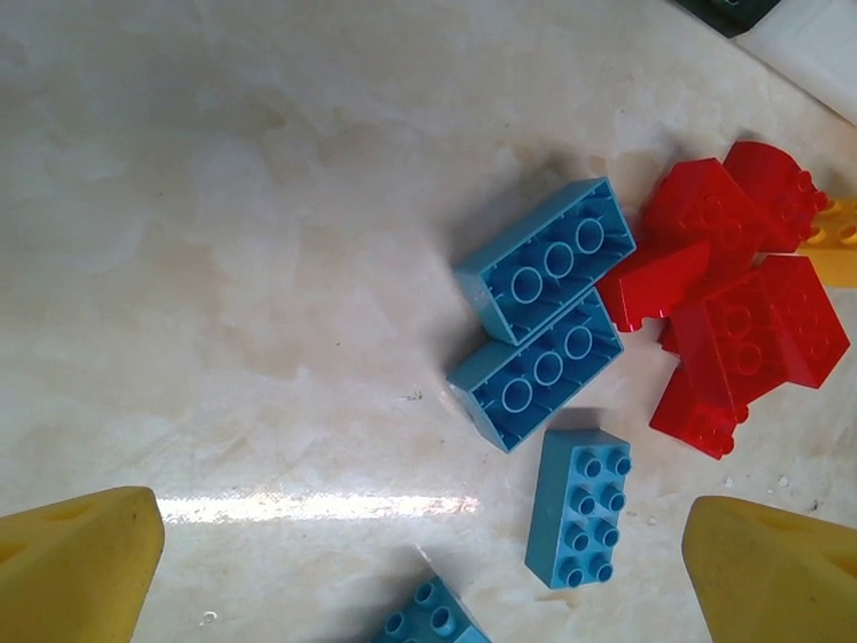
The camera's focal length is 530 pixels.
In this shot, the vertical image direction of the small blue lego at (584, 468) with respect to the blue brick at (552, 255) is down.
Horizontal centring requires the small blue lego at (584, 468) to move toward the left.
